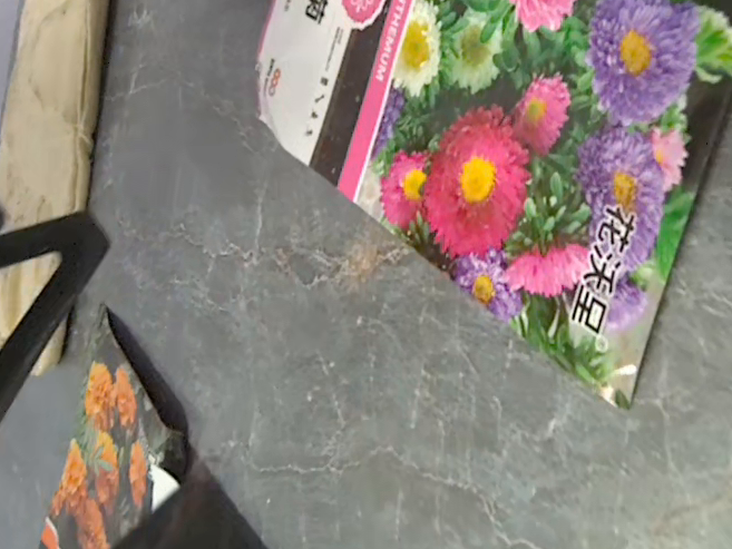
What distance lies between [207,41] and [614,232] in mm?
213

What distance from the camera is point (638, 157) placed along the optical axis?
149 mm

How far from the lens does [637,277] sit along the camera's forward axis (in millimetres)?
150

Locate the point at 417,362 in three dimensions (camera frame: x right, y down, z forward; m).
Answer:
(0.016, 0.021, 0.213)

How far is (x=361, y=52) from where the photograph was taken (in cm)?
22.9

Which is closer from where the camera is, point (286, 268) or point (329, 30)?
point (329, 30)

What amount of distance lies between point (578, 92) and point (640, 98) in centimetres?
1.7

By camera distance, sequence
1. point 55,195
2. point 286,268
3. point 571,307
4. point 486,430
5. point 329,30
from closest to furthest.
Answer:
1. point 571,307
2. point 486,430
3. point 329,30
4. point 286,268
5. point 55,195

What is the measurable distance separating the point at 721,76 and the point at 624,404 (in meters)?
0.07

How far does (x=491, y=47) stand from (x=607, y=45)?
0.04 metres

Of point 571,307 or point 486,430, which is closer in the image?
point 571,307

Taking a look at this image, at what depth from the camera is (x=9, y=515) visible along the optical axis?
0.50m

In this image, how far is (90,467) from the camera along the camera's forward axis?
15.35 inches

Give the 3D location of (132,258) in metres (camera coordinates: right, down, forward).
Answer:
(-0.098, -0.011, 0.371)

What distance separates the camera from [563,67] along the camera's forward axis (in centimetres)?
16.6

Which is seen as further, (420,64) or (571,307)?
(420,64)

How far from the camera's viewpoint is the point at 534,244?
0.571 feet

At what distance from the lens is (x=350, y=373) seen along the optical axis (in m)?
0.24

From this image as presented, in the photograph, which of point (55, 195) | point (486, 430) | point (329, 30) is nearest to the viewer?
point (486, 430)

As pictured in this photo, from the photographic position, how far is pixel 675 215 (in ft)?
0.47

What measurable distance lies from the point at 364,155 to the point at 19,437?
1.115 feet

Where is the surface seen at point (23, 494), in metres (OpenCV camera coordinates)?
(-0.170, 0.100, 0.481)

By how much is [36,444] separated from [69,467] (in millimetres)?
70
